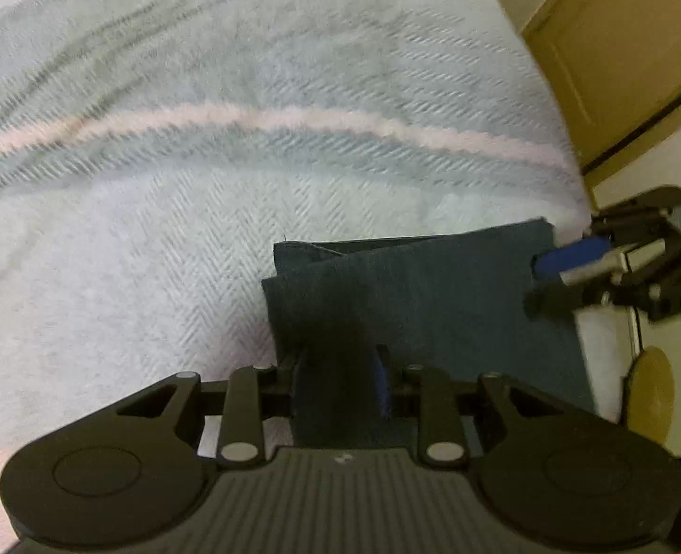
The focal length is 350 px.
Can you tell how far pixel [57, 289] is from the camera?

18.6cm

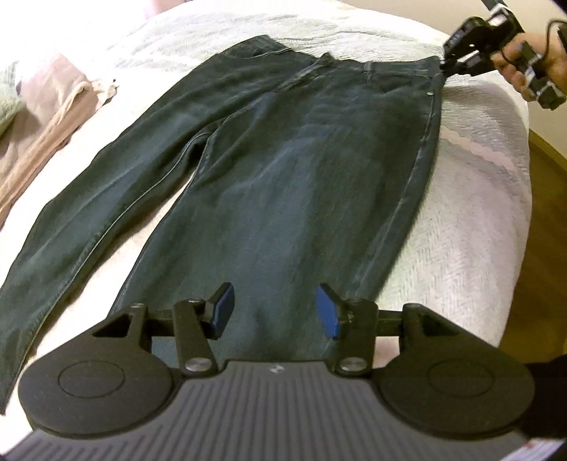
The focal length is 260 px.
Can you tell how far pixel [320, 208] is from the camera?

24.5cm

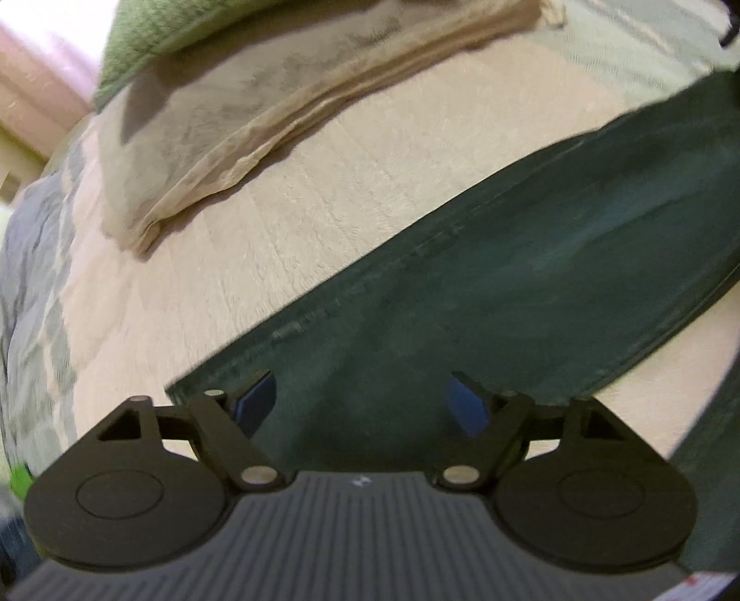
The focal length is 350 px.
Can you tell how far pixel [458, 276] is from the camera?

25.9cm

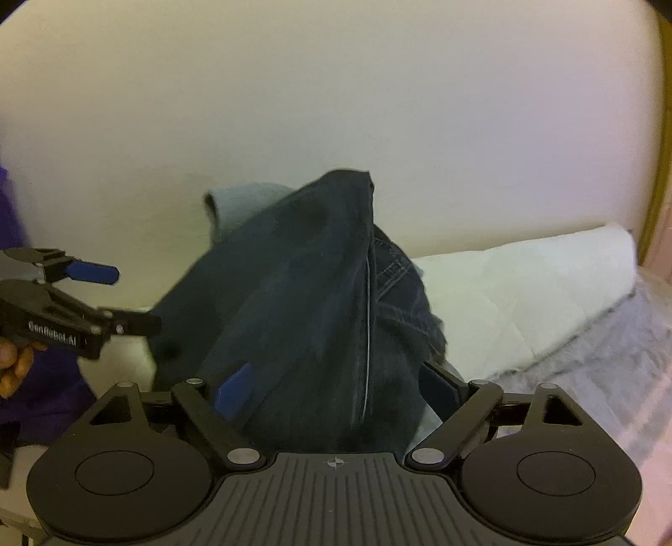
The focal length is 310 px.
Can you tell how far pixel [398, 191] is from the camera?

49.8cm

